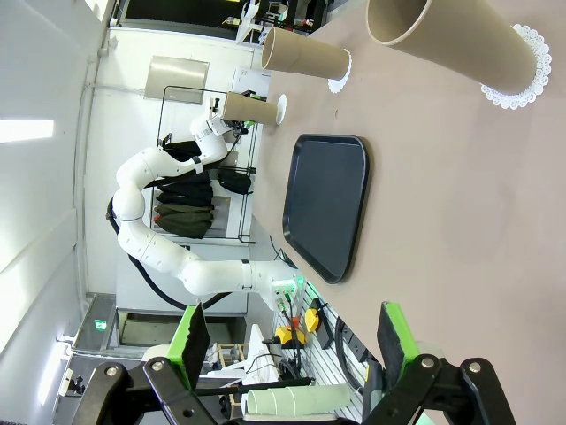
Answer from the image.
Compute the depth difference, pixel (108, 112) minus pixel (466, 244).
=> Estimated 11.0 ft.
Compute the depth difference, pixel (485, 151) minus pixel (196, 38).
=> Estimated -11.3 ft.
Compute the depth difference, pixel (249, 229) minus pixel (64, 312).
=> Estimated 4.5 ft.
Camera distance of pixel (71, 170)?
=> 10.9 ft.
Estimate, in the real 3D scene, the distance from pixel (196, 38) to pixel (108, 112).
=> About 5.1 ft, straight-line.
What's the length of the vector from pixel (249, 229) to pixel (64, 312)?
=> Best guess: 9.5 ft.
